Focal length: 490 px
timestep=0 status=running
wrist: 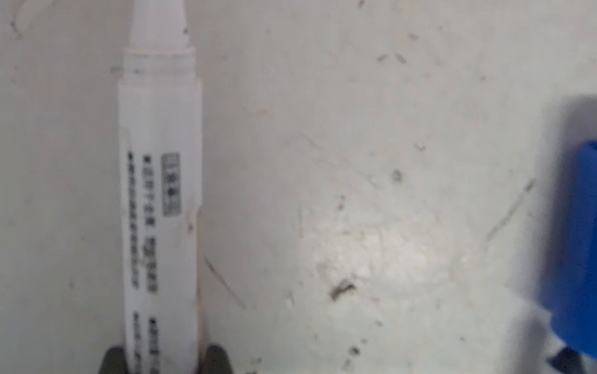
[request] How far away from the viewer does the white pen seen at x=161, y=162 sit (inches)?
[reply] 2.8
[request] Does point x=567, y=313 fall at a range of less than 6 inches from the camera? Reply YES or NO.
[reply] YES
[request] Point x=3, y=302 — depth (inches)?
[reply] 3.5
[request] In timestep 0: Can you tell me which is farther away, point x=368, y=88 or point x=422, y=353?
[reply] point x=422, y=353
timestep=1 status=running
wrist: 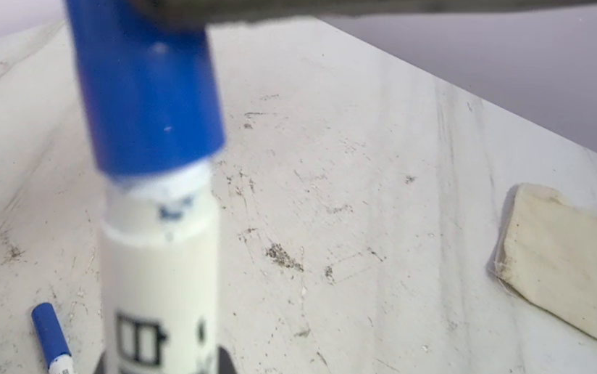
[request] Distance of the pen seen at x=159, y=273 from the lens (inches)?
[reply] 2.0
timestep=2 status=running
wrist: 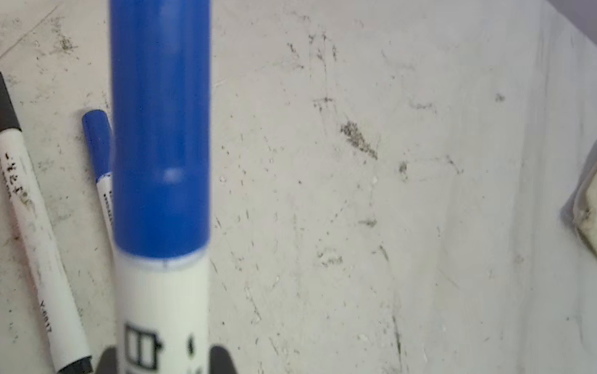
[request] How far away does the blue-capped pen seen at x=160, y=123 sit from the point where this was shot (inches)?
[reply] 2.3
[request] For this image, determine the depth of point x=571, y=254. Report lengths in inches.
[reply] 14.6
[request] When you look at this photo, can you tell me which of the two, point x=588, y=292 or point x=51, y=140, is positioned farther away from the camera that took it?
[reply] point x=588, y=292
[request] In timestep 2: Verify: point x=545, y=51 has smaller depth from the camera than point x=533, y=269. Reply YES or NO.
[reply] NO
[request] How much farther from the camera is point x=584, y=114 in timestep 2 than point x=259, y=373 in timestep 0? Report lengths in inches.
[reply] 14.2
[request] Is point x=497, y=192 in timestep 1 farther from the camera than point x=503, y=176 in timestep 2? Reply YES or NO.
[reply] YES
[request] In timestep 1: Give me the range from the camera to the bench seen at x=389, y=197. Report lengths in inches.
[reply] 17.5
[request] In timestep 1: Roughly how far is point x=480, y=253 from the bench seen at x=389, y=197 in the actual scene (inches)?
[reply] 2.8
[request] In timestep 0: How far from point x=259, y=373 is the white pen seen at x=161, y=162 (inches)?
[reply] 2.1
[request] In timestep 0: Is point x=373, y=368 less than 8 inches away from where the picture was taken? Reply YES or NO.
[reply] YES
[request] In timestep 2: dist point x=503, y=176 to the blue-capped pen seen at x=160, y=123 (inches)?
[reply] 13.8
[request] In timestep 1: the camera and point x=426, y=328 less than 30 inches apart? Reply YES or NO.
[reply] YES
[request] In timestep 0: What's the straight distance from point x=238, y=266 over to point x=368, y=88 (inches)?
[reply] 1.5
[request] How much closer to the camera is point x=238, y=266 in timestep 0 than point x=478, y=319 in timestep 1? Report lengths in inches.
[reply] 11.2
